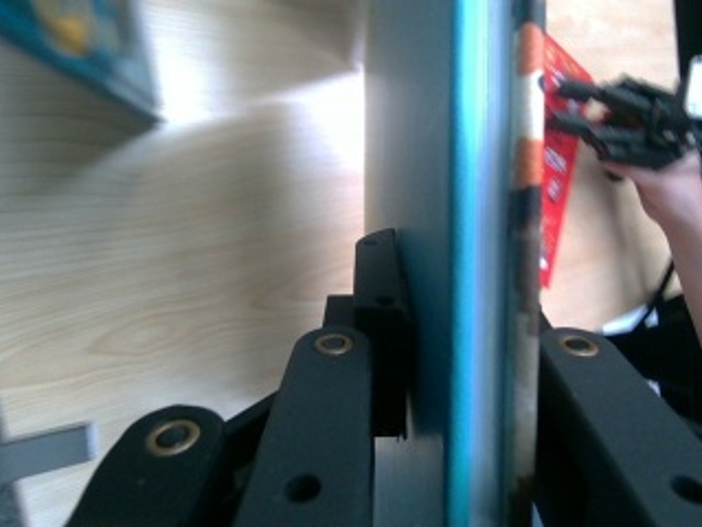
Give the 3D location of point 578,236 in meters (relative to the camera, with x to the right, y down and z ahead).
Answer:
(0.256, -0.031, 0.521)

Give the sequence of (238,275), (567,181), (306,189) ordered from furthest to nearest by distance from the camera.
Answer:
(567,181), (306,189), (238,275)

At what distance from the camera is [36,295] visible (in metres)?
0.267

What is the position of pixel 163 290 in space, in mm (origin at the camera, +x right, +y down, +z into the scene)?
(-115, 17, 300)

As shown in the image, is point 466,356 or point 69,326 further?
point 69,326

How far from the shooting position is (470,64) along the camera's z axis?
0.059 metres

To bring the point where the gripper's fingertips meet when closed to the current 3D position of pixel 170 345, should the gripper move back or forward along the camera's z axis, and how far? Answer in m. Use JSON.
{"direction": "forward", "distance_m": 0.192}

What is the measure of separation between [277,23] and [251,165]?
103 mm

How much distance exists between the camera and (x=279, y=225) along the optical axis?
33.8cm

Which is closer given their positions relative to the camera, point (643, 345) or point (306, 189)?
point (306, 189)

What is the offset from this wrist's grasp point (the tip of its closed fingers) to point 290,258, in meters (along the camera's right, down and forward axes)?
(-0.058, -0.006, 0.232)

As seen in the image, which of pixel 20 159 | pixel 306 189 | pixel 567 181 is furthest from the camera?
pixel 567 181

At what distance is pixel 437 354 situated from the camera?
0.067 meters

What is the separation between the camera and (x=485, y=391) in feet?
0.200

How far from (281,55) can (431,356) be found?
316 millimetres

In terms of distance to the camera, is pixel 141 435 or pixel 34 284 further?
pixel 34 284

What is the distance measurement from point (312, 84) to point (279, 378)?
0.214 meters

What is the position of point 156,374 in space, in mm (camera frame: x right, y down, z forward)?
(-119, 68, 300)

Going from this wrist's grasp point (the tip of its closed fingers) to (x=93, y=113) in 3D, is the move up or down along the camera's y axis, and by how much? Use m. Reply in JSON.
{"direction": "up", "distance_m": 0.088}

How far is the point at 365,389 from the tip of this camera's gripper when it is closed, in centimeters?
5.1

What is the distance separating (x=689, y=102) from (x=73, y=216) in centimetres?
46.7

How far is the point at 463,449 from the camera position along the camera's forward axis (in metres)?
0.061

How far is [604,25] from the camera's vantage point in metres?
0.545

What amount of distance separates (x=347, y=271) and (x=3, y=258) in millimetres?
211

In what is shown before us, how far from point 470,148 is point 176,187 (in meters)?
0.274

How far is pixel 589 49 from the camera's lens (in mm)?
529

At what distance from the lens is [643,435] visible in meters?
0.053
